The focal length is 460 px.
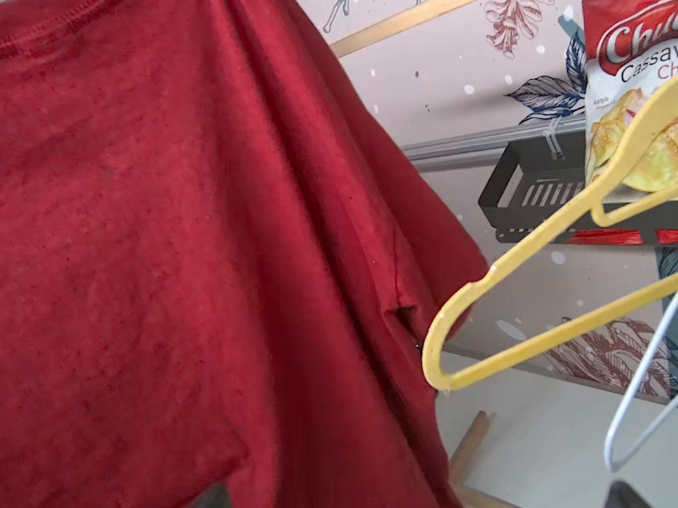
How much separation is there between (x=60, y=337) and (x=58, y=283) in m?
0.034

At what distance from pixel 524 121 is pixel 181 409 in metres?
0.560

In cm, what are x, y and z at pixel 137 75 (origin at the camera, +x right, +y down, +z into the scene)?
(-13.5, -11.6, 34.4)

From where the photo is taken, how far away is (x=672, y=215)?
0.393 m

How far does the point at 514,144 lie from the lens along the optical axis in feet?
2.004

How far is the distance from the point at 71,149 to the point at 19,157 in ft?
0.095

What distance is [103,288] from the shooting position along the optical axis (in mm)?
352

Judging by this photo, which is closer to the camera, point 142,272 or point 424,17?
point 424,17

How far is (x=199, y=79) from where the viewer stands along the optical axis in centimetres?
34.5

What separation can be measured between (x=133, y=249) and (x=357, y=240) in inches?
6.24

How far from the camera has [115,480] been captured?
1.178 ft

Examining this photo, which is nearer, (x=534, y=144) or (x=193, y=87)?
(x=193, y=87)

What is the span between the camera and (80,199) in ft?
1.133

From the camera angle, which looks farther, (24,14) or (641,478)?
(641,478)

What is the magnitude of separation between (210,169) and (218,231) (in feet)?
0.137

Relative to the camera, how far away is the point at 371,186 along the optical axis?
340mm

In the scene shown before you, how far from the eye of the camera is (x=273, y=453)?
14.75 inches

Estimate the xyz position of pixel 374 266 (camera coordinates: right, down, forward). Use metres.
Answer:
(0.030, 0.009, 0.354)

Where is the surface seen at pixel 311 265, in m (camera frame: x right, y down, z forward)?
(-0.018, 0.008, 0.371)

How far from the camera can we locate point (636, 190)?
1.380 ft

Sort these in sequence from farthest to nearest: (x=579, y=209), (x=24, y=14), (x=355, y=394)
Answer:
(x=355, y=394), (x=24, y=14), (x=579, y=209)

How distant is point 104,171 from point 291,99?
13.5cm

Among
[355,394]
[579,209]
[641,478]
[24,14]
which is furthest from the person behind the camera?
[641,478]
